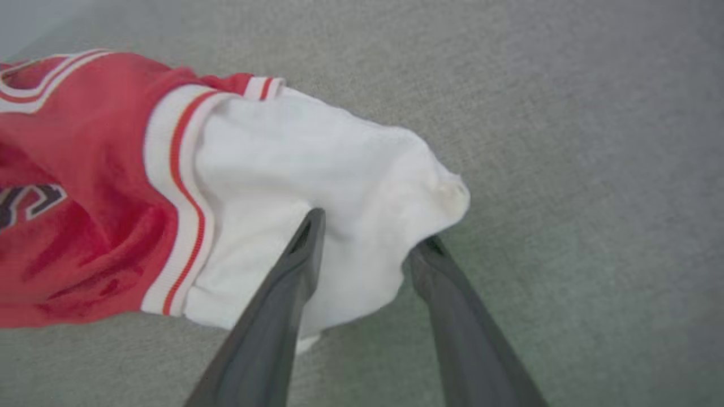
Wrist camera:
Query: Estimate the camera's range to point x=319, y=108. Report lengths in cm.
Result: Around 12.2 centimetres.
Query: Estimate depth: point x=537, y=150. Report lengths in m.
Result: Maybe 0.110 metres.
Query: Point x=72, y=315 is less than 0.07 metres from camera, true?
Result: no
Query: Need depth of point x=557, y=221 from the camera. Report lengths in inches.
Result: Maybe 4.0 inches.
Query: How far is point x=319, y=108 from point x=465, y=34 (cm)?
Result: 8.0 centimetres or so.
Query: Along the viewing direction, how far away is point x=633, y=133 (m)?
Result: About 0.103 metres.
